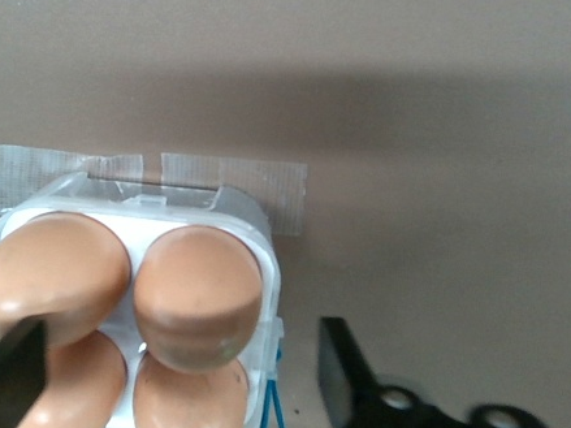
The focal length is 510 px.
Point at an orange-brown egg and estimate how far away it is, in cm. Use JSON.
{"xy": [186, 413], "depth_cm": 16.3}
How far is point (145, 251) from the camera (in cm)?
17.1
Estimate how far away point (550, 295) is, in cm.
20.5
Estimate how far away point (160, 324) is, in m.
0.15
